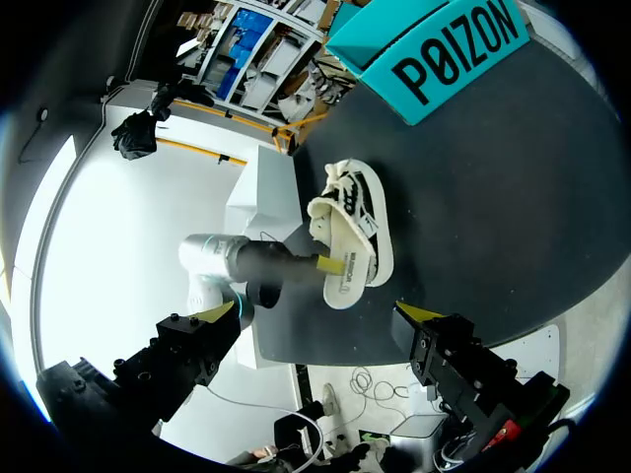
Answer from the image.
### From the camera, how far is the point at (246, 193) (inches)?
The point at (246, 193) sits about 31.3 inches away.

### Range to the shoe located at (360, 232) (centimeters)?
Looks like 29.7 centimeters.

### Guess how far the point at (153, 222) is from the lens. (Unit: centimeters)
I'd estimate 131.5 centimeters.

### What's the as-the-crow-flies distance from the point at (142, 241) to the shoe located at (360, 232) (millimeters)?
It comes to 1699 millimeters.

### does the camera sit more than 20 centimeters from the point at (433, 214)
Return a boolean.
true

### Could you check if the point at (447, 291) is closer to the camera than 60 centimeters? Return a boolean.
true

